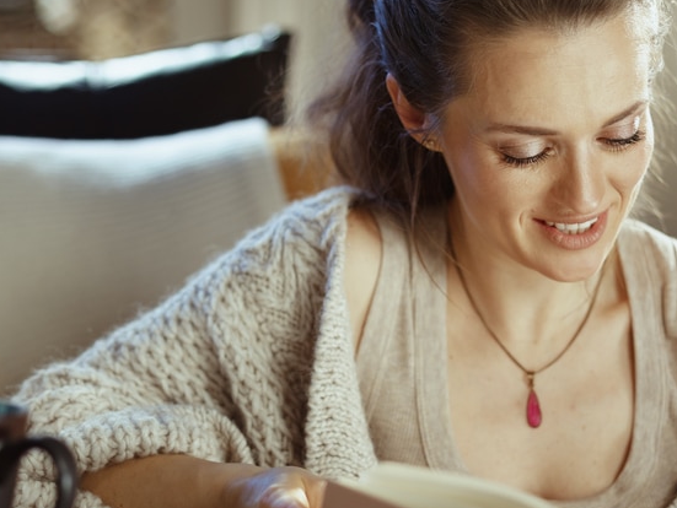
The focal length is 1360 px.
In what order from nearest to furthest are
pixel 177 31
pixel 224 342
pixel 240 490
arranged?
pixel 240 490
pixel 224 342
pixel 177 31

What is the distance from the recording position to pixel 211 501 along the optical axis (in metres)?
1.06

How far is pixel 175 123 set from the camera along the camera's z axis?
1.92 m

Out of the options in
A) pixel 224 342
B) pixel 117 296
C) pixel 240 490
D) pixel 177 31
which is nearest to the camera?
pixel 240 490

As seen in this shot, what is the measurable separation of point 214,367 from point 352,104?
339 millimetres

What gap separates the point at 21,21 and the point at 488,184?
7.68 ft

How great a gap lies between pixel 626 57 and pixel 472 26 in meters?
0.13

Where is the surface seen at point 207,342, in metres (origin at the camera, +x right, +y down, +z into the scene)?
(-0.12, 0.08, 1.28)

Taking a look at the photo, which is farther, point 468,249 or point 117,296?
point 117,296

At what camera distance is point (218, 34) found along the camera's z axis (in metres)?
3.78

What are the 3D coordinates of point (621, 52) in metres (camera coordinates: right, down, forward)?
(0.24, -0.17, 1.17)

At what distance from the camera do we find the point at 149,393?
4.12ft

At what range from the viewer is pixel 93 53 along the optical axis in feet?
11.7

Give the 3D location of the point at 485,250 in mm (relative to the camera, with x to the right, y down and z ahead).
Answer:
(148, -3, 1363)

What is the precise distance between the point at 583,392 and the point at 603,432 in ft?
0.16

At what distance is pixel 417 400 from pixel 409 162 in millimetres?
257

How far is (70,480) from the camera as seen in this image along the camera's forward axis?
738 mm

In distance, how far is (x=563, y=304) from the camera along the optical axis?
4.50 feet

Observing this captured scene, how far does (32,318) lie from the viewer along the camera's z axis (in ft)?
5.31

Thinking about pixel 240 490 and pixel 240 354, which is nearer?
pixel 240 490

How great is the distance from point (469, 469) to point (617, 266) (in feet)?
0.90

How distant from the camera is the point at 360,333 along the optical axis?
52.3 inches
